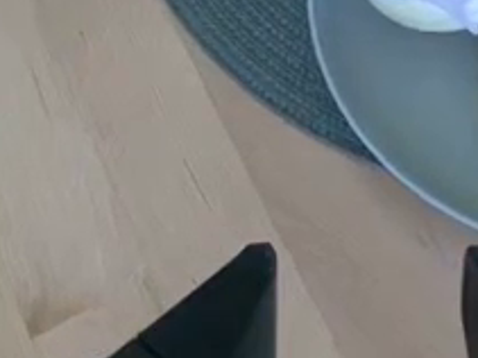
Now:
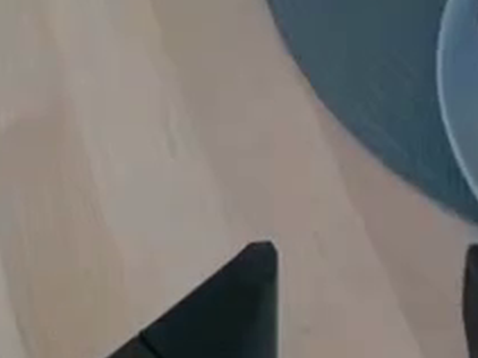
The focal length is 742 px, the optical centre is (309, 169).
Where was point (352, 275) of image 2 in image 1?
[234, 216]
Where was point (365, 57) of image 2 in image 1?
out of view
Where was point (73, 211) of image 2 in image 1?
out of view
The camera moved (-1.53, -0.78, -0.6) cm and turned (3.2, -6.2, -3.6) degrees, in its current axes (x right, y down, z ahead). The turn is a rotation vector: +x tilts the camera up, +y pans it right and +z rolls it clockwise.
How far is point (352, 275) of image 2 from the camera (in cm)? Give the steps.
In image 1: (234, 216)
Lens distortion: small
Without the rotation = (234, 216) rotated by (-3.2, 6.2, 3.6) degrees = (310, 255)
Shift in x = 310 − 352 = -42 px
Pixels from centre = 310 − 309 = 1 px
Depth = (focal length × move right − pixels from centre × move ahead) / shift = (742 × (-1.53) − 1 × (-0.6)) / (-42) = (-1135.26 − (-0.6)) / (-42) = -1134.66 / (-42) = 27.0 cm
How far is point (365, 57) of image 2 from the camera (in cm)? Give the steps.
In image 1: out of view, so can't triangulate
Estimated depth ≈ 30.0 cm
